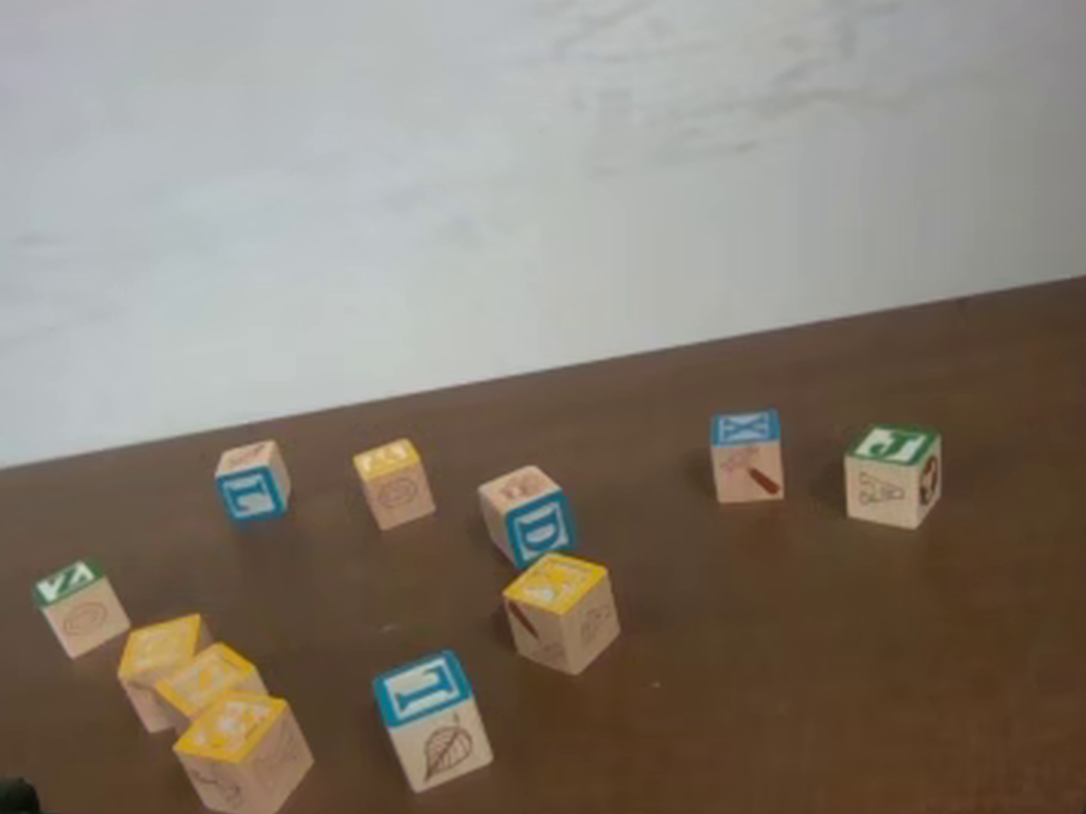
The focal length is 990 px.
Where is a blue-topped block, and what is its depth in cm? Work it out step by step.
Location: (431, 718)
Edge pixels: (411, 665), (456, 777)
Size in the image = sqrt((456 - 411)^2 + (777 - 665)^2) = 121 px
Actual size: about 4.1 cm
Depth = focal length * actual size / size in the image = 990 * 4.1 / 121 = 33.5 cm
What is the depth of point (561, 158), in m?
0.565
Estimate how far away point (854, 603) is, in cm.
37.6
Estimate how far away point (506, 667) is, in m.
0.387
